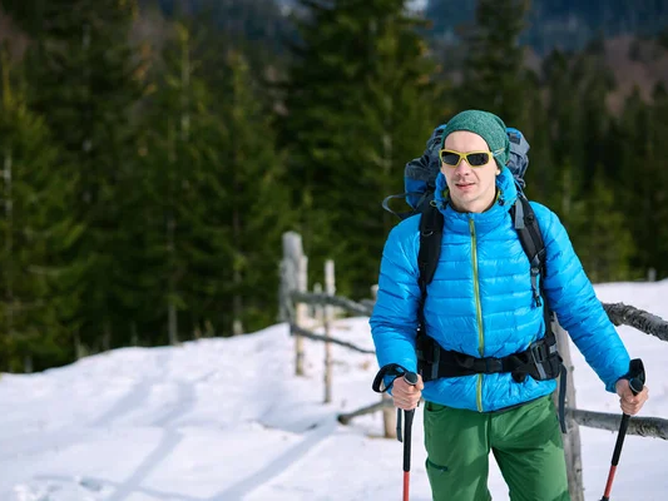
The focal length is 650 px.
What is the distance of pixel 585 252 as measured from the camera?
34.7 m

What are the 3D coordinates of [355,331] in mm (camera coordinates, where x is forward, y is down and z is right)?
(10089, 1256, 332)

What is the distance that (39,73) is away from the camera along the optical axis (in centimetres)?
2532

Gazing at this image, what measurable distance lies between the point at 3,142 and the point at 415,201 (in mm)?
20889

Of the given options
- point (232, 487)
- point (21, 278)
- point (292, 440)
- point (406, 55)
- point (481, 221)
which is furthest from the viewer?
point (406, 55)

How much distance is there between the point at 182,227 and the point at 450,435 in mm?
21871

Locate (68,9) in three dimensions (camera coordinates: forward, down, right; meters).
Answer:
(25.90, -9.52, -10.48)

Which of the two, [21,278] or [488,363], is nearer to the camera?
[488,363]

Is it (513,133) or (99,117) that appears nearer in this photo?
(513,133)

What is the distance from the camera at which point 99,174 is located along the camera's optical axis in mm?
25821

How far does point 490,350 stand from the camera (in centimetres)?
245

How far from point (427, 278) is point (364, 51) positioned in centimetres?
2468

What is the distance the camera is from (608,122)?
69.4m

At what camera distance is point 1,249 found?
20264 millimetres

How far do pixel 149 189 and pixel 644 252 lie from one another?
33.8m

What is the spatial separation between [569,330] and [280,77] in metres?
77.4

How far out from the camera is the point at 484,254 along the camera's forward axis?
2.44 meters

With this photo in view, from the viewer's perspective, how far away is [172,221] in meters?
23.1

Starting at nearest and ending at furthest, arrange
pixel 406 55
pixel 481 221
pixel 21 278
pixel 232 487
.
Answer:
1. pixel 481 221
2. pixel 232 487
3. pixel 21 278
4. pixel 406 55

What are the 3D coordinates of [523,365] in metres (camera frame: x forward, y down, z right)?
(2.45, 0.44, 0.72)

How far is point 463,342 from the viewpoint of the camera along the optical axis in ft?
8.10

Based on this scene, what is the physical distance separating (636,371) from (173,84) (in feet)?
80.6

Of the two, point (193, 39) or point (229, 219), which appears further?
point (193, 39)
